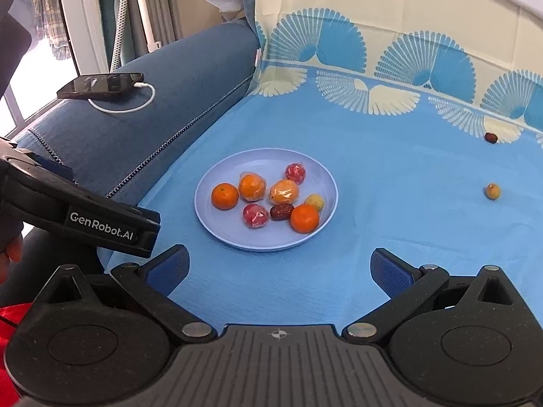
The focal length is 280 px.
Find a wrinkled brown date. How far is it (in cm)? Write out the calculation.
Pixel: (281, 211)
Endpoints: (270, 214), (292, 209)
Span in the image = √((292 − 270)² + (214 − 209)²) = 23 px
Actual span ≈ 3.0 cm
Depth = focal length × actual span / span in the image = 280 × 3.0 / 23 = 36.5 cm
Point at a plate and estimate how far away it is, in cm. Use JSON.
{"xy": [268, 162], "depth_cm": 45.7}
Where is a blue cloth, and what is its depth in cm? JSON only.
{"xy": [412, 176], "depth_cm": 43.5}
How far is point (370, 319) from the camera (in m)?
0.062
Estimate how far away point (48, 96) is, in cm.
162.3
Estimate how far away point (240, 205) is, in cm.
39.5
